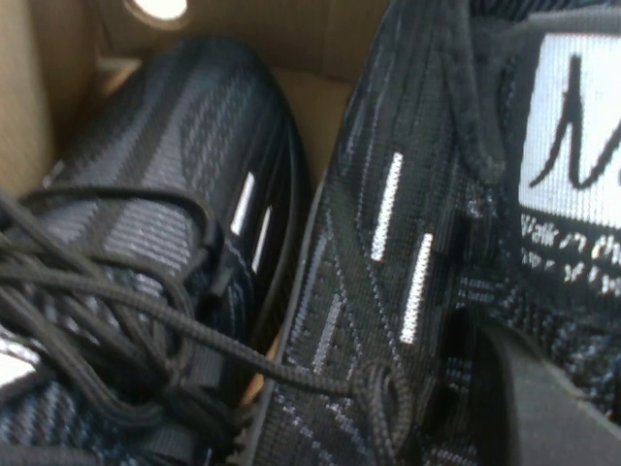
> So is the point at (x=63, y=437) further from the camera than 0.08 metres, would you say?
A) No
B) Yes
B) Yes
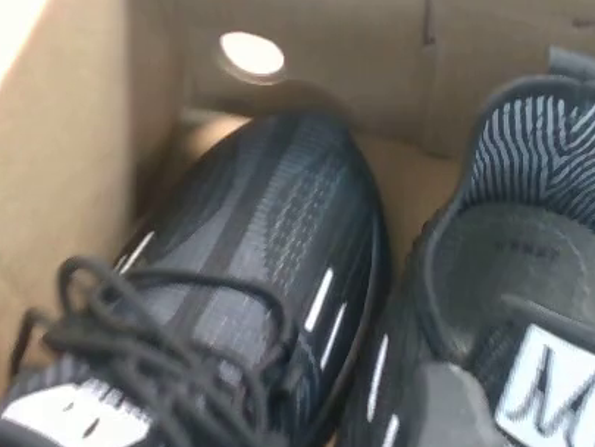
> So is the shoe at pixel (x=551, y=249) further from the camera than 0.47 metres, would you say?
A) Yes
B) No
B) No
